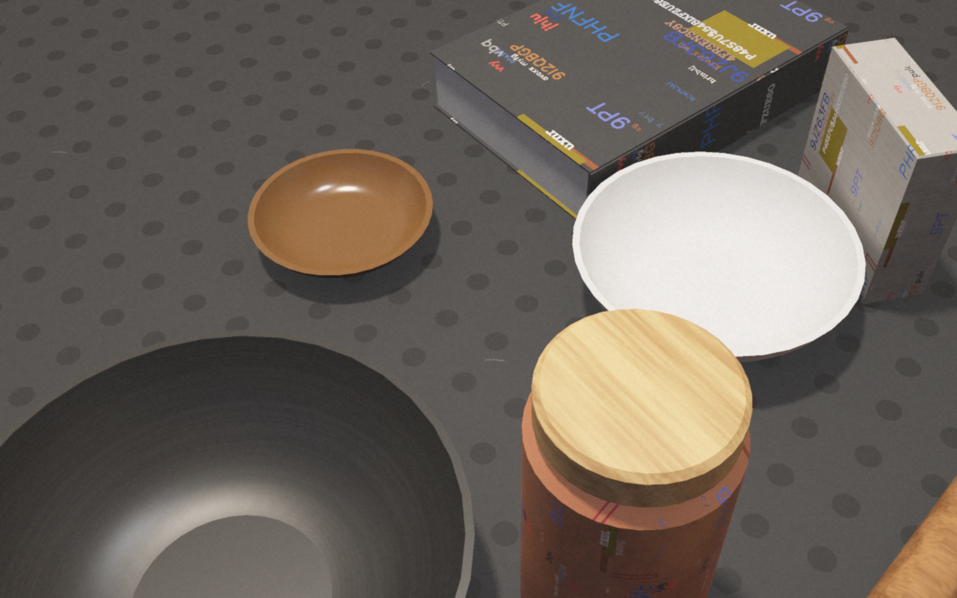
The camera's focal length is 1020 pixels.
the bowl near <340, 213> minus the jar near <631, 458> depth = 245 mm
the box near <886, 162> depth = 416 mm
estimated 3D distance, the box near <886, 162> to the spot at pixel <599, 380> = 212 mm
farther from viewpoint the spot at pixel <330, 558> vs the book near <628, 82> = the book near <628, 82>
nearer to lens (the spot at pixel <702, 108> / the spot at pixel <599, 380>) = the spot at pixel <599, 380>
